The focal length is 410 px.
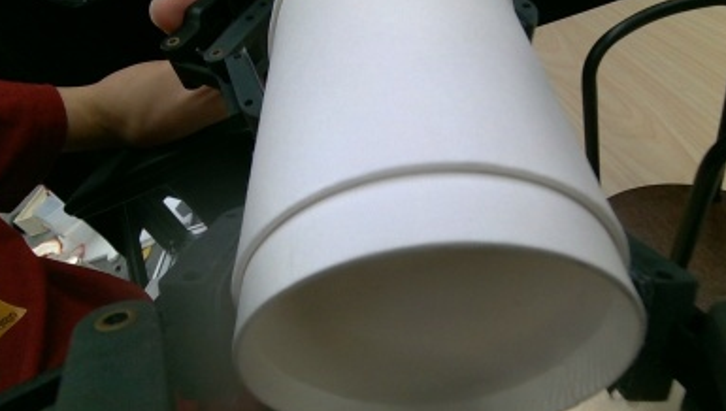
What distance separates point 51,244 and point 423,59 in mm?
2291

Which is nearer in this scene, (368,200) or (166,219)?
(368,200)

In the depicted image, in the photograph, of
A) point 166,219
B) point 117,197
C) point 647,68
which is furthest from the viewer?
point 166,219

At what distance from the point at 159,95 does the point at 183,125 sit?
3.4 centimetres

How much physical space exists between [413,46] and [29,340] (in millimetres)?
362

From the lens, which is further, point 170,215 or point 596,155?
point 170,215

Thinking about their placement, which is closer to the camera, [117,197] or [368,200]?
[368,200]

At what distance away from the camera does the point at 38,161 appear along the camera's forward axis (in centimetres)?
40.1

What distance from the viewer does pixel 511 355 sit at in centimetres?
7.6

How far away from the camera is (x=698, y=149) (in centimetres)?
27.0

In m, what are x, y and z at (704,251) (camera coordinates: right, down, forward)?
(0.178, 0.024, 0.209)

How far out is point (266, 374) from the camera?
7.0 centimetres

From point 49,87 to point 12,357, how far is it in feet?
0.878

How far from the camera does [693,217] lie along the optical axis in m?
0.143

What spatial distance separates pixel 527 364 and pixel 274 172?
2.30 inches

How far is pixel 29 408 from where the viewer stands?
0.203 ft

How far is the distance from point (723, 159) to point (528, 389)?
103 millimetres

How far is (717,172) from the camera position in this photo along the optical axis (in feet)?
0.416

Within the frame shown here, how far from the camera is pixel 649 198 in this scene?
0.242 metres

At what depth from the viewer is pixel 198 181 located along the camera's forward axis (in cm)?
44.3

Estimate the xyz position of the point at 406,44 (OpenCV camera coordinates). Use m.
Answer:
(0.007, -0.027, 0.069)

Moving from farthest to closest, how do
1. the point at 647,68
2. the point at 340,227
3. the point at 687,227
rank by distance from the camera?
the point at 647,68 → the point at 687,227 → the point at 340,227

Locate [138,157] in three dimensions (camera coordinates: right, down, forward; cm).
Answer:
(-23.1, -5.0, 42.4)
